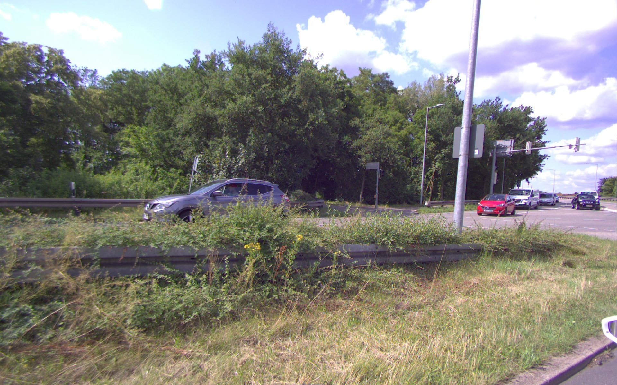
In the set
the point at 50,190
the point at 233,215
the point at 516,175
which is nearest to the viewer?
the point at 233,215

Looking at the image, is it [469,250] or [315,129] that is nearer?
[469,250]

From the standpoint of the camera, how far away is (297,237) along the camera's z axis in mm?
3551

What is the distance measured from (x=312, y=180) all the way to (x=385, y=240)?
31470mm

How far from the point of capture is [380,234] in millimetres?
4810

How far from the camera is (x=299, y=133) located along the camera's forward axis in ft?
59.7

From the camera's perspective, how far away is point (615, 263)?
6546 millimetres

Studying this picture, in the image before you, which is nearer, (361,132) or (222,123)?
(222,123)

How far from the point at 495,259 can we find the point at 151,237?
5.72 m

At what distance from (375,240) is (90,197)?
12.0m

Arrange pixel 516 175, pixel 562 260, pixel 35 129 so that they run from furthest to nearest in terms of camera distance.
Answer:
pixel 516 175, pixel 35 129, pixel 562 260

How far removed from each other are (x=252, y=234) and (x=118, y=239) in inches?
51.1

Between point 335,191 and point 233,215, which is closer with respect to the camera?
point 233,215

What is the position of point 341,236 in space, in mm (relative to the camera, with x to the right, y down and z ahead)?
(417, 546, 4292)

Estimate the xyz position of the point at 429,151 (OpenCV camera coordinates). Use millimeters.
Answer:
(11955, -4233, 31847)

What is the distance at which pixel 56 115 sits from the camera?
29155mm

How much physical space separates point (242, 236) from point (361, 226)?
2020 mm

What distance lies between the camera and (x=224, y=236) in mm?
3568

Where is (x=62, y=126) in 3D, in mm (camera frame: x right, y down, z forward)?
(-22332, -5941, 28496)

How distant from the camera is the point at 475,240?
596 centimetres

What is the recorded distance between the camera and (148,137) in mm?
25479

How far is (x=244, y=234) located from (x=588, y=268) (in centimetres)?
656

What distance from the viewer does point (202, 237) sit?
341 centimetres
